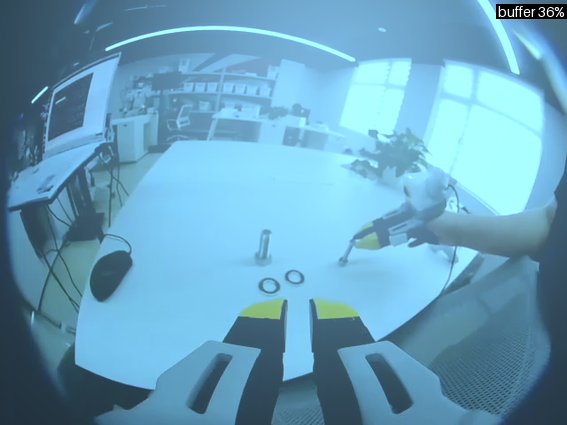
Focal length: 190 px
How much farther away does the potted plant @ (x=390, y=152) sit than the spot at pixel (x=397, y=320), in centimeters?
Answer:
60.9 cm
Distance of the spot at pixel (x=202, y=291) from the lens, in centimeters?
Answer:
24.8 cm
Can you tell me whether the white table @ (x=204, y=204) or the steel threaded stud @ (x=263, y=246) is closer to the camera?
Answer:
The steel threaded stud
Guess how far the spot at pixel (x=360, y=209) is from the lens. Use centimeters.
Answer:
61.8 cm
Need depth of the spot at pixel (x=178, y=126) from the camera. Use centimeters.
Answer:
336.1 cm
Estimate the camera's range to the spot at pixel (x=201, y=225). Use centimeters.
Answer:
37.5 cm
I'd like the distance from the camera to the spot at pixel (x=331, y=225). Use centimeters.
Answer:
48.9 cm
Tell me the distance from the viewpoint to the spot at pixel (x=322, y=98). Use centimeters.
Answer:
488.0 cm
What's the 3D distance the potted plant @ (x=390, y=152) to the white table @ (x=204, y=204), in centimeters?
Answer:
91.2 cm
